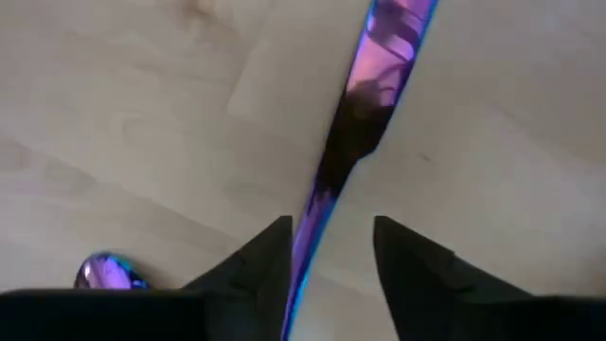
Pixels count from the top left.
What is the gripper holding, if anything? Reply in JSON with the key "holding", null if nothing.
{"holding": null}

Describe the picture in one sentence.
A shiny, iridescent purple-blue knife lies on a pale wooden surface near two black gripper fingers, with part of another shiny purple object at the lower left.

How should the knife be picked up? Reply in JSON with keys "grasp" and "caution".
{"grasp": "close the fingers across its narrow width, preferably on the handle", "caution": "it is thin, flat and shiny, so it may slip; keep the blade away from people"}

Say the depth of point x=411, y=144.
Approx. 11.1 cm

